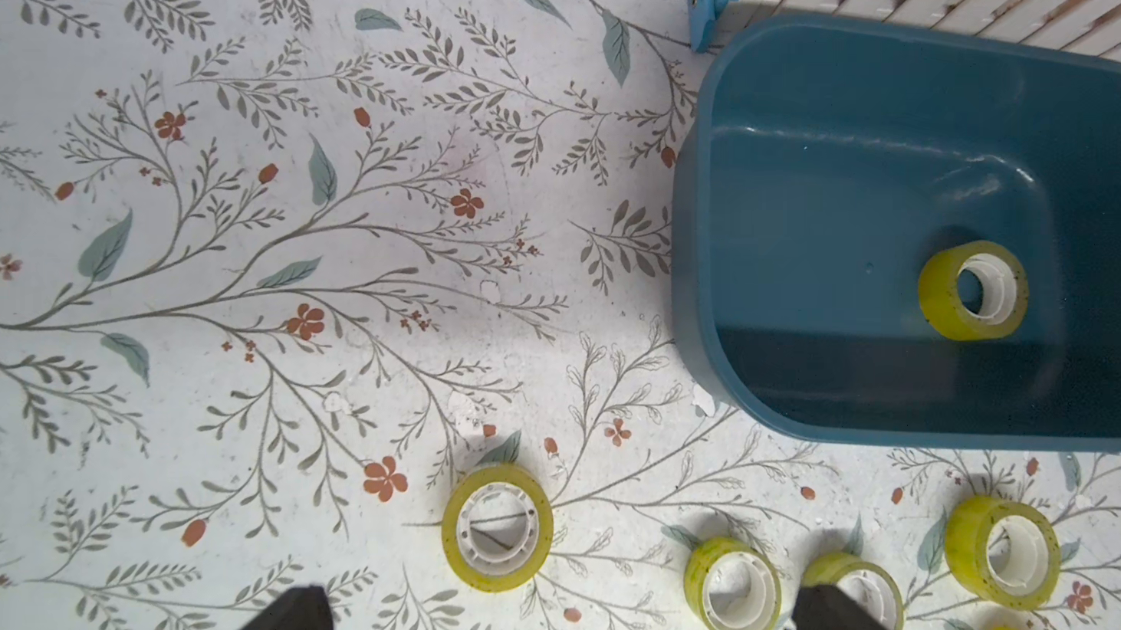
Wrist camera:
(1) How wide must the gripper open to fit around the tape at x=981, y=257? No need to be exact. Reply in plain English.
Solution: roughly 56 mm
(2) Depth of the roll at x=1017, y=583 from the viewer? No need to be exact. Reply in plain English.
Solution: The depth is 252 mm.
